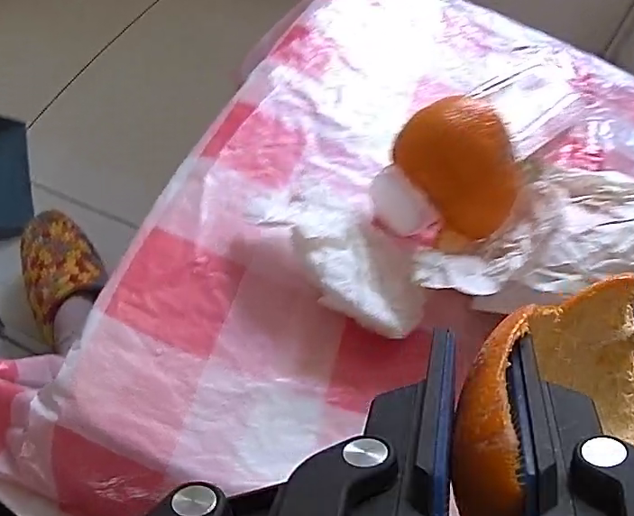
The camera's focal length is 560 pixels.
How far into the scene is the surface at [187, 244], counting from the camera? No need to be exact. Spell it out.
Twenty-eight centimetres.
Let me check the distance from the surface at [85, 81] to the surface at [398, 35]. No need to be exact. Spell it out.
Seventy-five centimetres.
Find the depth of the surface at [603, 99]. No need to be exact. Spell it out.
Forty-six centimetres.
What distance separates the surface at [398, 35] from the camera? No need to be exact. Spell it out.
Forty-four centimetres.
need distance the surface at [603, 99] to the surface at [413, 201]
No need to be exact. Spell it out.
Thirty centimetres.
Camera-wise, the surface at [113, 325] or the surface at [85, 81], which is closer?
The surface at [113, 325].
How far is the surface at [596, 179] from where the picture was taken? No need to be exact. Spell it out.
Twenty-seven centimetres.
